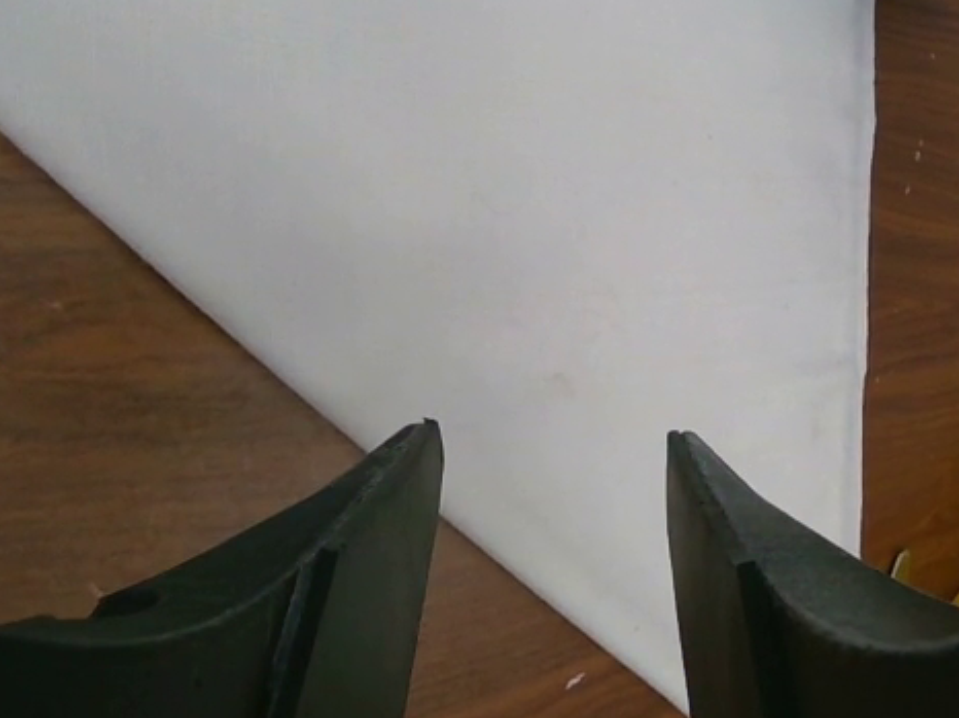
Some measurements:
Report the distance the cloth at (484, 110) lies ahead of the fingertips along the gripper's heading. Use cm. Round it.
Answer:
15 centimetres
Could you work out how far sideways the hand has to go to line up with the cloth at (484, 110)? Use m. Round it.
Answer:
0.03 metres left
